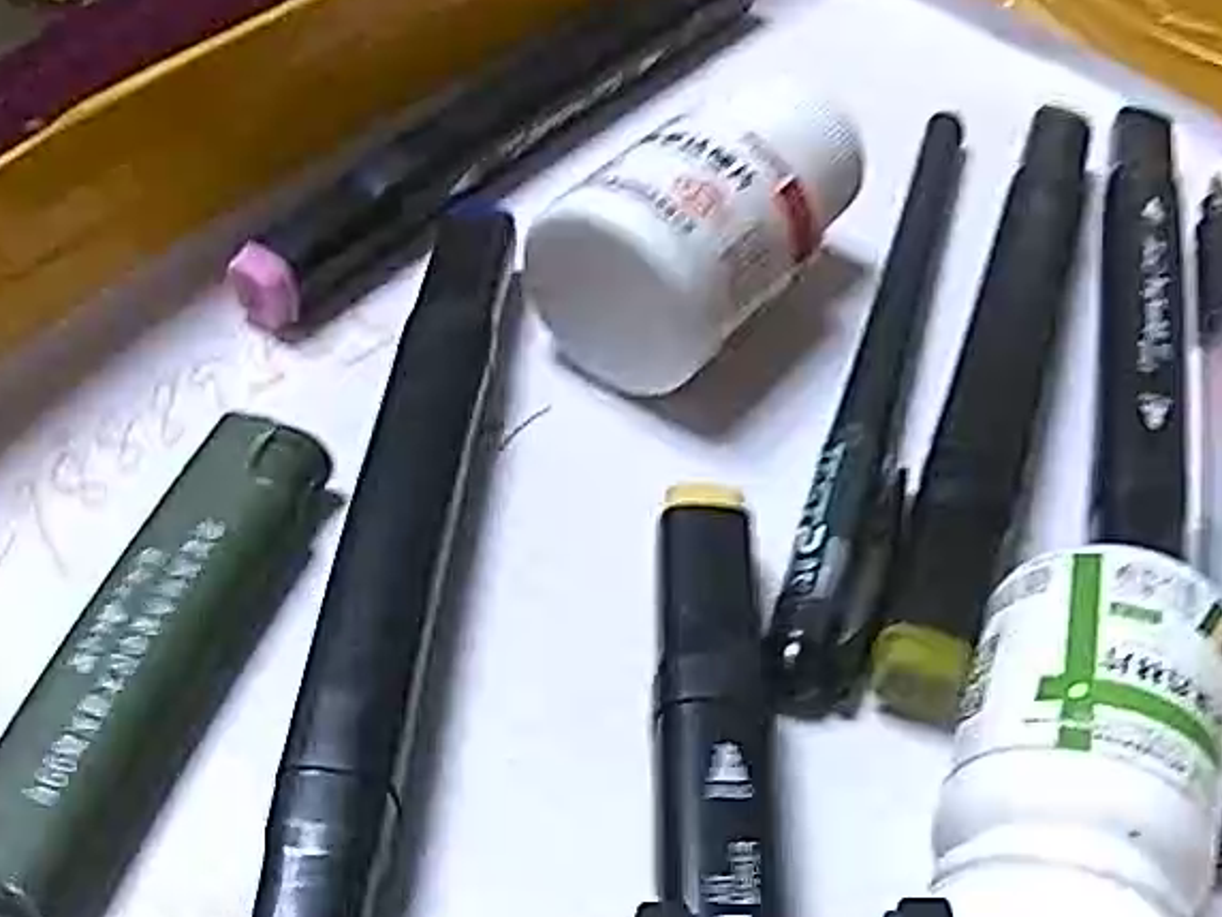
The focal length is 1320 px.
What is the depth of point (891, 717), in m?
0.169
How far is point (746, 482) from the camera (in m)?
0.191
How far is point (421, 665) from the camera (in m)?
0.158
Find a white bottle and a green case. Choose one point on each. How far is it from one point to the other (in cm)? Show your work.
White bottle: pixel (718, 206), depth ~ 18.2 cm
Green case: pixel (41, 832), depth ~ 13.5 cm
Difference in the image plane ~ 11.4 cm
Depth difference = 18.2 - 13.5 = 4.7 cm
Straight-line distance = sqrt(difference in the image plane**2 + depth difference**2) = sqrt(11.4**2 + 4.7**2) = 12.3 cm
